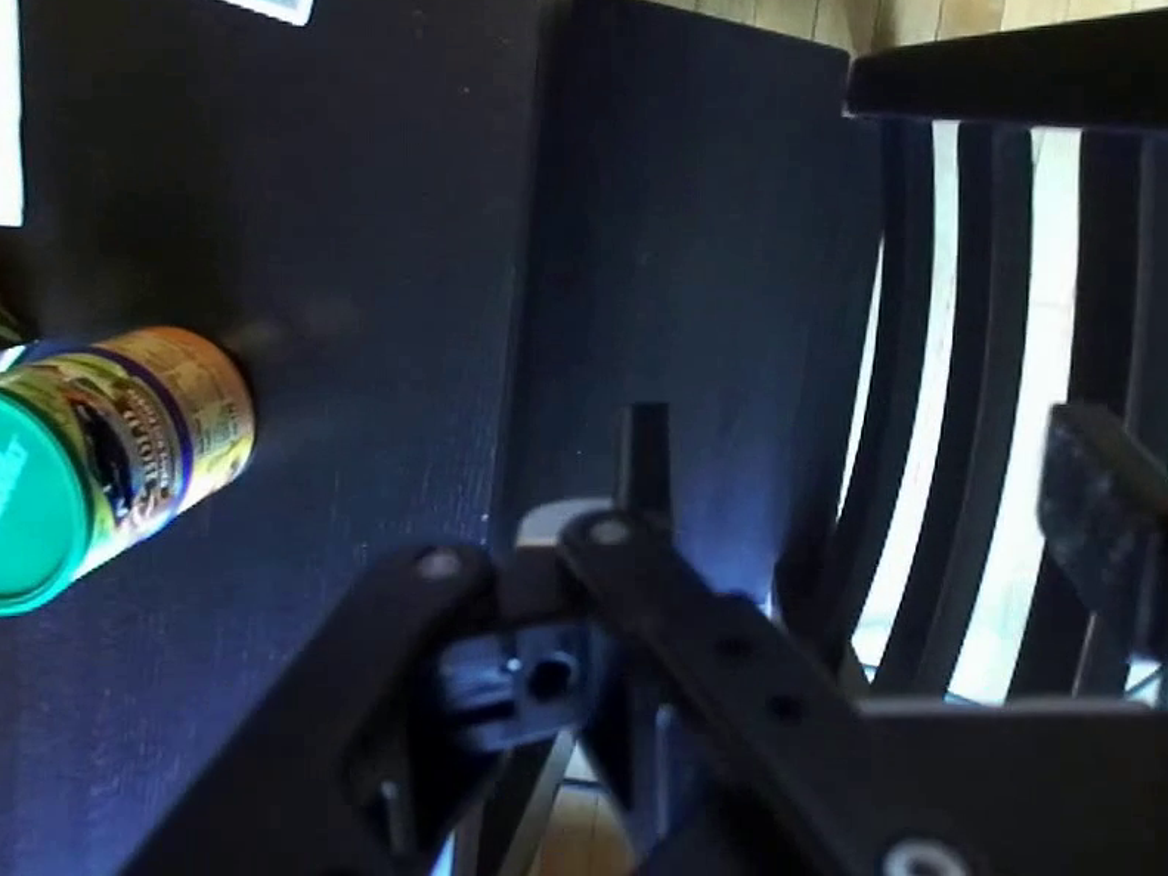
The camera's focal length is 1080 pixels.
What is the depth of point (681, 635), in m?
0.099
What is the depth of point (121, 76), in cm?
49.0
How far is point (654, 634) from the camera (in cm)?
9.9
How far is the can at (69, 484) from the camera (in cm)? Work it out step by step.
Physical size ≈ 8.3 cm
Edges: (34, 362), (94, 568)
Apparent size = sqrt((94 - 34)^2 + (568 - 362)^2) = 215 px
Depth = focal length * physical size / apparent size = 1080 * 8.3 / 215 = 41.7 cm
